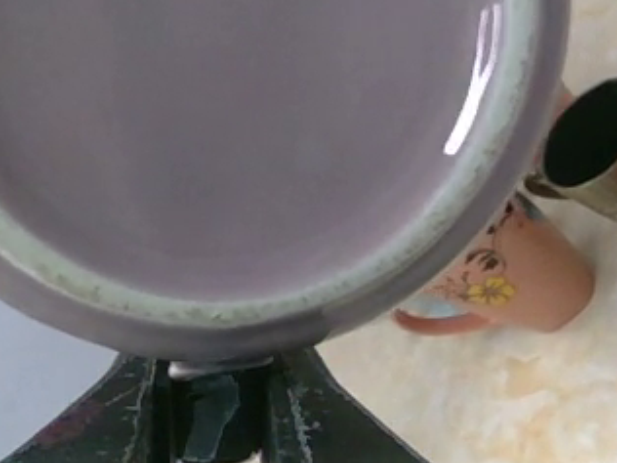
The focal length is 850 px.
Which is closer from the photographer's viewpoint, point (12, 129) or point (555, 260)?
point (12, 129)

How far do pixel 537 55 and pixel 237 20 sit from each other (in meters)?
0.033

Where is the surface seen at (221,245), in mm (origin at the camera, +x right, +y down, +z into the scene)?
(-10, 2, 96)

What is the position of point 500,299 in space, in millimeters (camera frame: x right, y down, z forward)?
(109, 39, 494)

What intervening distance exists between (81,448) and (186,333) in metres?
0.019

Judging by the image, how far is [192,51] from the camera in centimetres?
9.2

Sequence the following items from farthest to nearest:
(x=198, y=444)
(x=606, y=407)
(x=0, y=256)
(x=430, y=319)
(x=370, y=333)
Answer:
1. (x=370, y=333)
2. (x=430, y=319)
3. (x=606, y=407)
4. (x=198, y=444)
5. (x=0, y=256)

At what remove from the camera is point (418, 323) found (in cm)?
57.6

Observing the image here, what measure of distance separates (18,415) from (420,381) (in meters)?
0.412

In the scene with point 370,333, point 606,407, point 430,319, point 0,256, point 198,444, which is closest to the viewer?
point 0,256

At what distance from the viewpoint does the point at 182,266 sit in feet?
0.312

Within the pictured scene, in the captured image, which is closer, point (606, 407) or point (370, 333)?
point (606, 407)

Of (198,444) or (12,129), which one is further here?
(198,444)

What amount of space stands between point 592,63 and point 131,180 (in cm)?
59.1

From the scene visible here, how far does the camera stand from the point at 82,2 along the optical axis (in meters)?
0.090

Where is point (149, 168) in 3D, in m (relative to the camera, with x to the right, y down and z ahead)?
(-0.018, -0.007, 0.093)

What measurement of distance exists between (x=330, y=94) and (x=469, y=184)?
0.019 m

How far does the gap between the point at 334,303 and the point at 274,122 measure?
2.2 centimetres

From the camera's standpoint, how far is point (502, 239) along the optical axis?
47.2 centimetres

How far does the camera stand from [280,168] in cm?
9.5

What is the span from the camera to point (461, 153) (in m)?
0.096

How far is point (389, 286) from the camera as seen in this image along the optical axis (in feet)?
0.328

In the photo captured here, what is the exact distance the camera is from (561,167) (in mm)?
469
